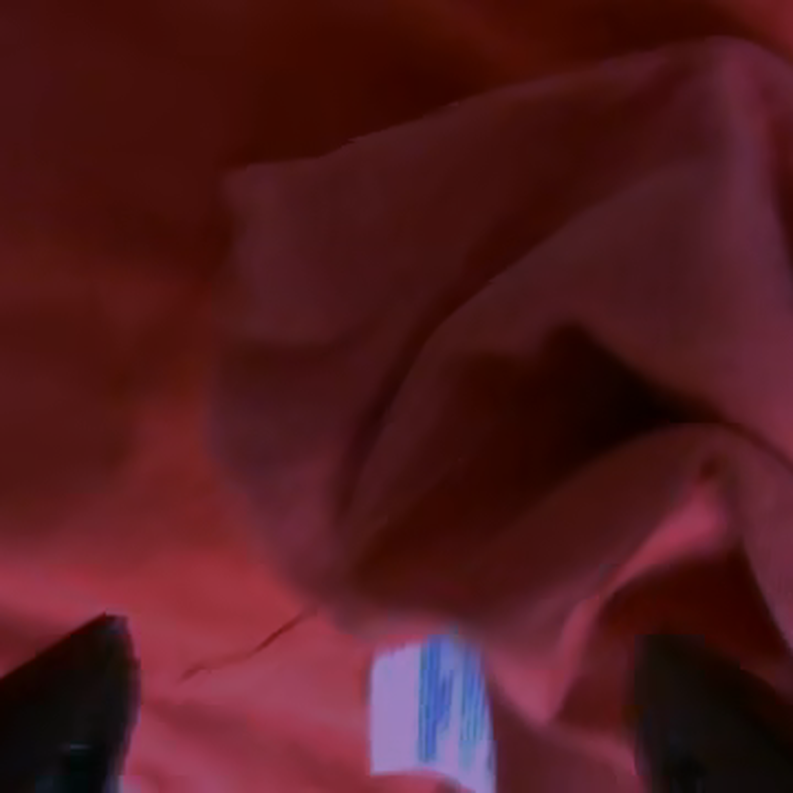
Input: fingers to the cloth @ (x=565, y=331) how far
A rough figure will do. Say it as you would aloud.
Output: Six centimetres.
